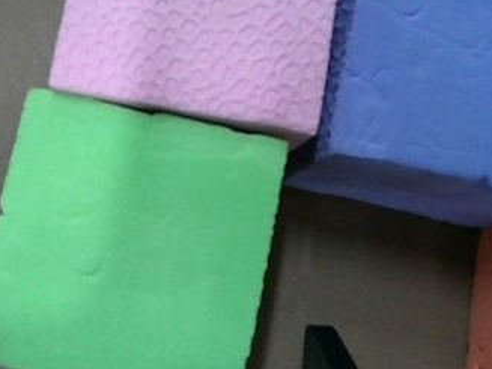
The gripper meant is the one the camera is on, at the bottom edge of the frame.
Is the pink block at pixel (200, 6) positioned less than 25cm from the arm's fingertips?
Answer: Yes.
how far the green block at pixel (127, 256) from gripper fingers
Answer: Approximately 55mm.
